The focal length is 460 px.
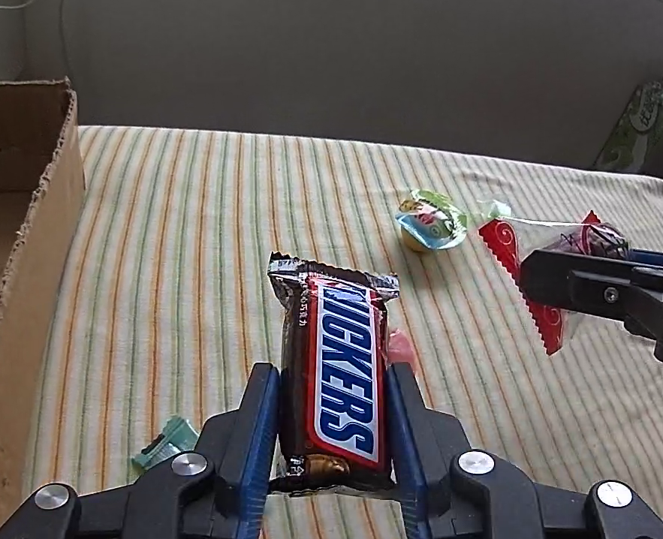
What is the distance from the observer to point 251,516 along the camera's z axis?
0.241 feet

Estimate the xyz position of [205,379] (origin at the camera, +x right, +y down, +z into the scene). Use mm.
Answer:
(-49, 43, 173)

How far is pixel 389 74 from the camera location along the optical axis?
0.667 m

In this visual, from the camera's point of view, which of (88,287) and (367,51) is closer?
(88,287)

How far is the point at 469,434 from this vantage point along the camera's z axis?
0.180 m

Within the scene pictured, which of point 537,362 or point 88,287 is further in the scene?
point 537,362

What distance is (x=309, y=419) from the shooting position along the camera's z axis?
0.100m

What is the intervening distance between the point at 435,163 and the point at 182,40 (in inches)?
17.88

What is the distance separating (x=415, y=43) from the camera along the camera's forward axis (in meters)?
0.633

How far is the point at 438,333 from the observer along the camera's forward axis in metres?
0.214

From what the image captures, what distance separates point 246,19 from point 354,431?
0.613m

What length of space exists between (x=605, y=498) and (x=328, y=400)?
6.4 cm

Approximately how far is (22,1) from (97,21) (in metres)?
0.129

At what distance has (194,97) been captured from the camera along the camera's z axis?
0.638m

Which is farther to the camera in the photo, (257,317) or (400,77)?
(400,77)

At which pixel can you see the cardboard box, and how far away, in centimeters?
(26, 284), 12.7 centimeters

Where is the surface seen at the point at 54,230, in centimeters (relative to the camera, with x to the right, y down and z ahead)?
(-11.1, -1.5, 16.1)

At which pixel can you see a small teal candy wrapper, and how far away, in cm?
(165, 438), 15.0 cm

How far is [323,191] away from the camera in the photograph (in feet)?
0.870
